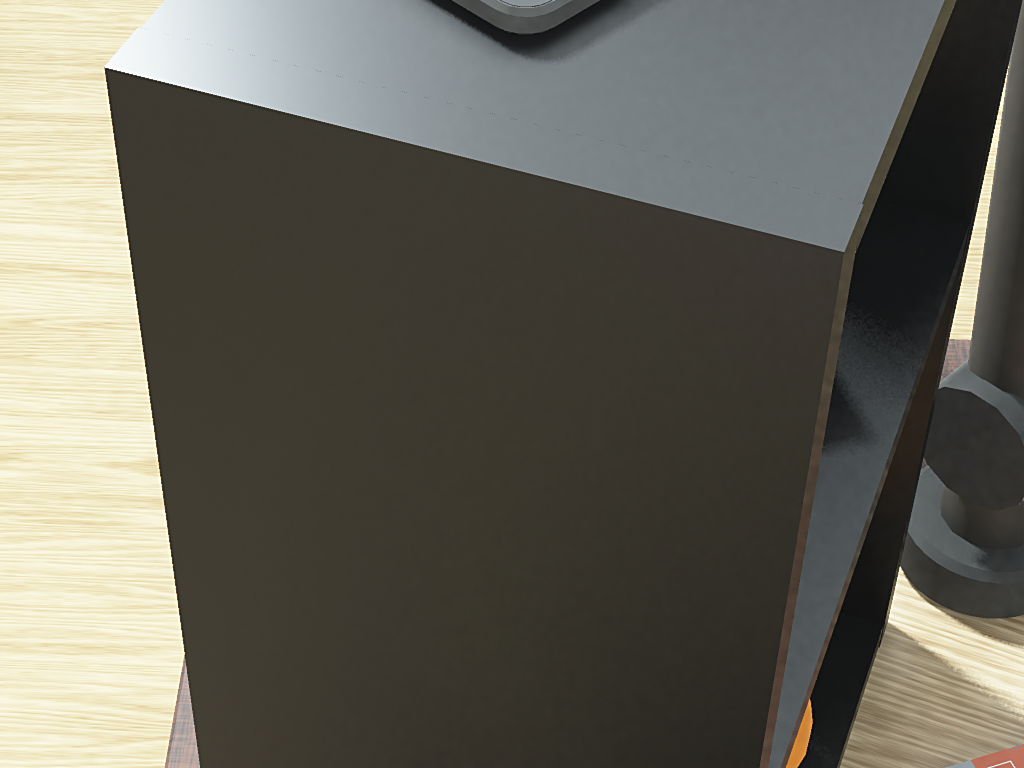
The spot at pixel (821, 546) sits 0.77 metres from the camera.
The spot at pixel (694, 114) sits 0.53 metres from the camera.
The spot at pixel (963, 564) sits 1.09 metres from the camera.
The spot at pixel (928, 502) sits 1.12 metres from the camera.
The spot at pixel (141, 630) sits 2.20 metres from the camera.
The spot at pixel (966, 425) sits 1.04 metres from the camera.
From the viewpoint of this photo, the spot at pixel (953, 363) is 1.24 metres away.
